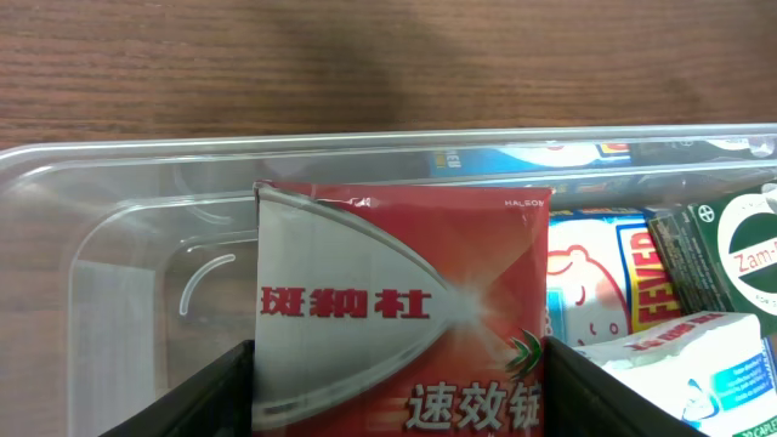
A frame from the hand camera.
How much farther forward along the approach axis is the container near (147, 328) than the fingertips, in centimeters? approximately 5.3 cm
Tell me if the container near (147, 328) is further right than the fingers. no
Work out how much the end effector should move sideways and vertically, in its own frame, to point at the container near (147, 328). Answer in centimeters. left: 9.9 cm, down: 3.8 cm
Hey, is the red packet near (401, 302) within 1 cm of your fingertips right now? no
